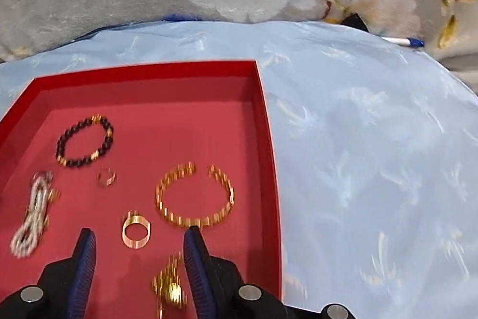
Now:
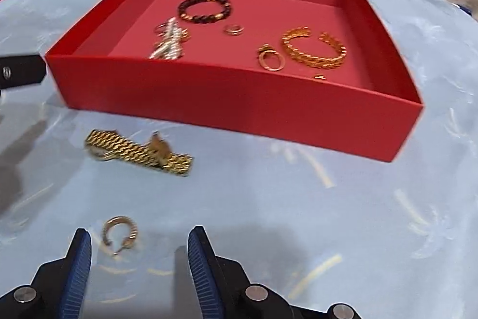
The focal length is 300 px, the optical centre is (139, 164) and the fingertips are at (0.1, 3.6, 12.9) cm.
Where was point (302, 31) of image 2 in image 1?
[185, 170]
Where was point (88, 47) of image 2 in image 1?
out of view
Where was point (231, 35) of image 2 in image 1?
[104, 187]
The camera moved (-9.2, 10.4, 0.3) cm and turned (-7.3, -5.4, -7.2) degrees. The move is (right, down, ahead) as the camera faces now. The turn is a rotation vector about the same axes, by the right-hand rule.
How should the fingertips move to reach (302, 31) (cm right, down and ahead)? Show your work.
Same point in image 1: (185, 170)
Lens distortion: too large to triangulate
Depth ≈ 23.1 cm
Right of the camera ≈ 15.3 cm
Down from the camera ≈ -12.4 cm
From the fingertips = (right, down, depth) − fingertips = (15.3, -12.4, 23.1) − (0.1, 3.6, 12.9) = (15.2, -16.0, 10.2) cm
Between the fingers? no
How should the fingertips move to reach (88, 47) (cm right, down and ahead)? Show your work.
Same point in image 1: out of view, so can't triangulate
Depth ≈ 23.3 cm
Right of the camera ≈ -4.3 cm
Down from the camera ≈ -9.7 cm
From the fingertips = (right, down, depth) − fingertips = (-4.3, -9.7, 23.3) − (0.1, 3.6, 12.9) = (-4.4, -13.3, 10.4) cm
Between the fingers? no
